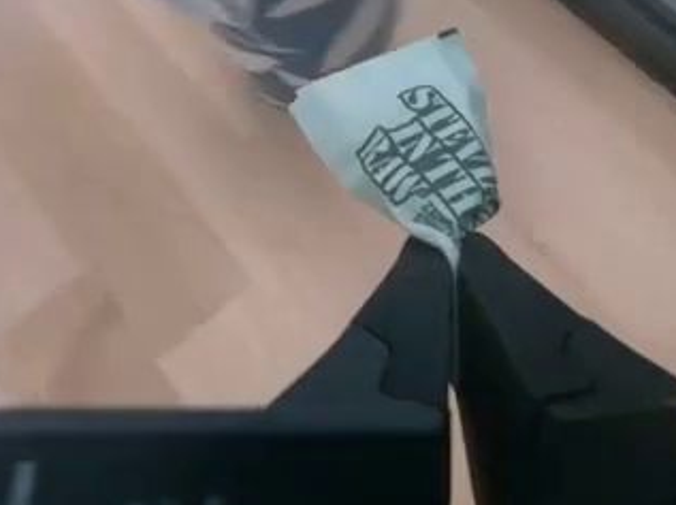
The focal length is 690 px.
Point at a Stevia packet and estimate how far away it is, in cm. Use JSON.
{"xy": [416, 156], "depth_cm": 11.1}
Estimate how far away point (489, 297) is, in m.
0.078
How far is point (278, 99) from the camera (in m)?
0.289
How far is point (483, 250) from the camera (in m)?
0.094
